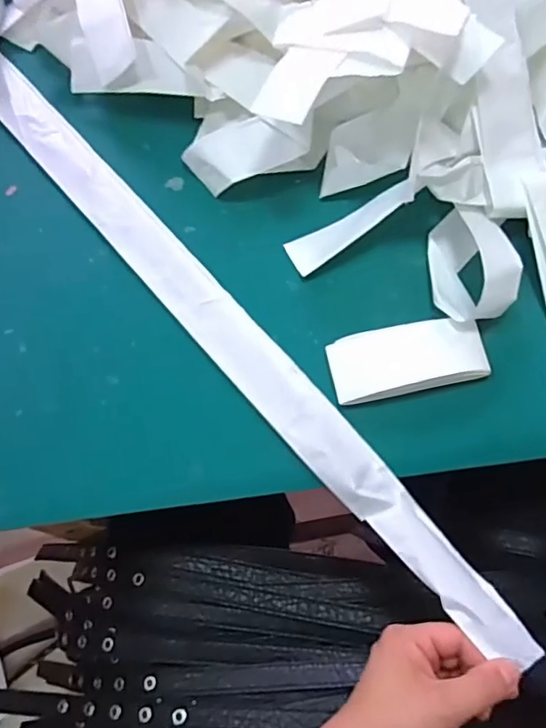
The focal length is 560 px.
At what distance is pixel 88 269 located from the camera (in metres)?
0.464

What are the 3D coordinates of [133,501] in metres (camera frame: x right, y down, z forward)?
(-0.105, 0.105, 0.425)

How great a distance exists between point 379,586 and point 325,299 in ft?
0.781

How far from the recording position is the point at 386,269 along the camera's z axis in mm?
456

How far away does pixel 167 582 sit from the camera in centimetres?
44.9

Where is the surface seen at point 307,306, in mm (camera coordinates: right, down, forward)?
(27, -45, 448)

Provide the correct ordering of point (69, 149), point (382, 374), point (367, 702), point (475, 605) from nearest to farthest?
1. point (367, 702)
2. point (475, 605)
3. point (382, 374)
4. point (69, 149)

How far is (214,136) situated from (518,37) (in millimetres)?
256

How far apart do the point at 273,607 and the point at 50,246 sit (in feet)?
1.132

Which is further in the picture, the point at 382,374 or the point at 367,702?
the point at 382,374

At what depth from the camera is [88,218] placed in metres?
0.480

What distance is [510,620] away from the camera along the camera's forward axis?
1.120ft

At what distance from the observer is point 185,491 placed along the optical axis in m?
0.439

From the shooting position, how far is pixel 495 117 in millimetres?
443

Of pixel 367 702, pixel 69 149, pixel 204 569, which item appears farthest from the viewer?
pixel 69 149

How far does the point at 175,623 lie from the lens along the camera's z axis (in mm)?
434

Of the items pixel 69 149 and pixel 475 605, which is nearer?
pixel 475 605

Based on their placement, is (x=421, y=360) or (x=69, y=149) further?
(x=69, y=149)

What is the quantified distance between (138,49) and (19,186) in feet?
0.511

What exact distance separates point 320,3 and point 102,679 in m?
0.560

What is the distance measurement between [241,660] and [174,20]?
0.530 m

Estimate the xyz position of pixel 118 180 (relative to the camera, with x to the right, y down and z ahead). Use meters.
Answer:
(-0.133, -0.158, 0.500)

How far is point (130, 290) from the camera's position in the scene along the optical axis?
0.454 meters
